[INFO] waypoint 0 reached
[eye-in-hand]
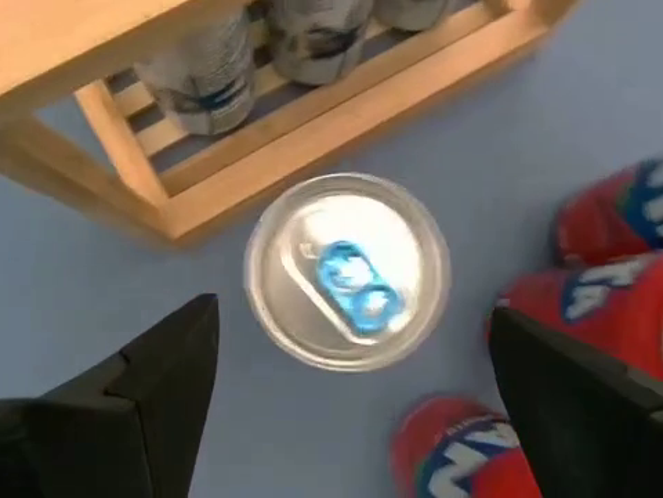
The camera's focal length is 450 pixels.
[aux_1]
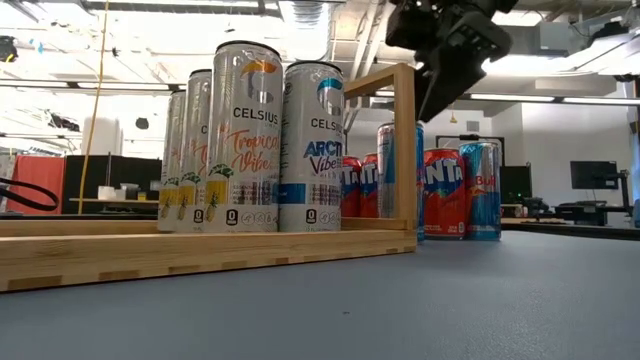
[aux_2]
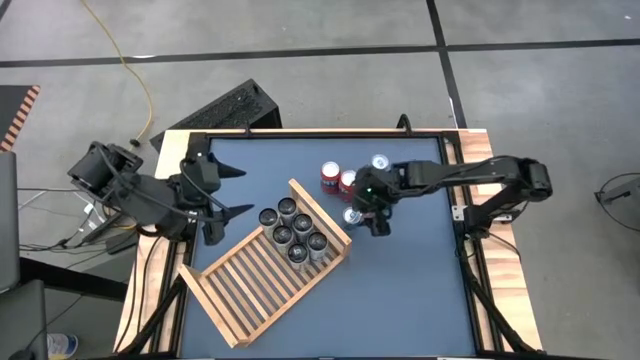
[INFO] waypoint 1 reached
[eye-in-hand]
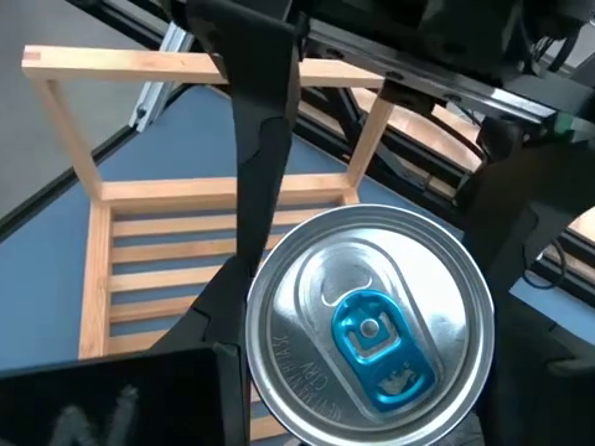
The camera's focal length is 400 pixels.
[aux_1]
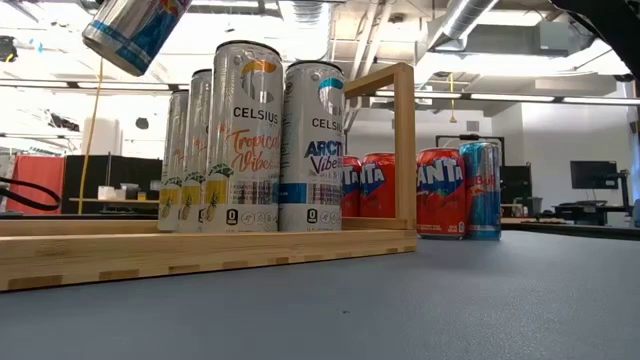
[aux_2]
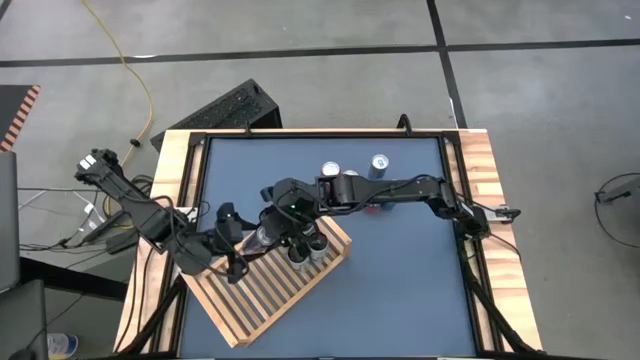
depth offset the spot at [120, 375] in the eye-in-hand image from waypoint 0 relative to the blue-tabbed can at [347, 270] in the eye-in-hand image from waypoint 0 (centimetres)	-5.4
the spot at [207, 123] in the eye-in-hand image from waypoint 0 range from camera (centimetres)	21.9
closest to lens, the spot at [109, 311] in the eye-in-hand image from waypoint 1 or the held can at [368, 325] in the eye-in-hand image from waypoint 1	held can at [368, 325] in the eye-in-hand image from waypoint 1
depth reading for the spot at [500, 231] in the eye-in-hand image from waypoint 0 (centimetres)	25.8
